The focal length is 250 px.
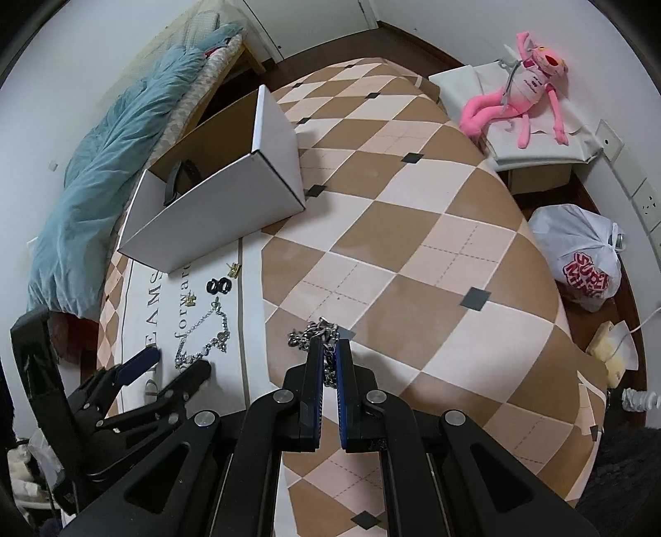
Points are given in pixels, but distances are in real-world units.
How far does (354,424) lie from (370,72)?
0.36 meters

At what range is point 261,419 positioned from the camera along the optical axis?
6.1 centimetres

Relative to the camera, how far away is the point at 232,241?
21.7cm

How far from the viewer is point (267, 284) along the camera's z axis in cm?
18.6

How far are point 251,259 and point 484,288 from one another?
0.561 feet

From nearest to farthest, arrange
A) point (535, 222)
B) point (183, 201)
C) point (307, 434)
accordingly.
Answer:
point (307, 434) < point (183, 201) < point (535, 222)

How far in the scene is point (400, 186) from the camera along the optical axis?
0.17 meters

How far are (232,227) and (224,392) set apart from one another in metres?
0.13

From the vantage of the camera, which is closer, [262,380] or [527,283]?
[527,283]

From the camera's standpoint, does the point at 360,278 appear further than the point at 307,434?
Yes

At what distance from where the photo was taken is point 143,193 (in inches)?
8.80

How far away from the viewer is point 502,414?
0.311 feet

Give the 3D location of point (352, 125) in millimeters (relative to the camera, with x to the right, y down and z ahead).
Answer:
(23, -152, 216)

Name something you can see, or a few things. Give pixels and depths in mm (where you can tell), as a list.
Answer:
- black strap (174,179): 213 mm
- checked cloth (433,231): 151 mm
- bunched silver chain (313,332)

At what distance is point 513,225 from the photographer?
0.13 meters

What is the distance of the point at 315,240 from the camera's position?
183 millimetres

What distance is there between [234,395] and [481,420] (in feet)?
0.54

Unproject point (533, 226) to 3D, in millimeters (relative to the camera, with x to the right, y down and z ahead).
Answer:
(473, -124, 436)
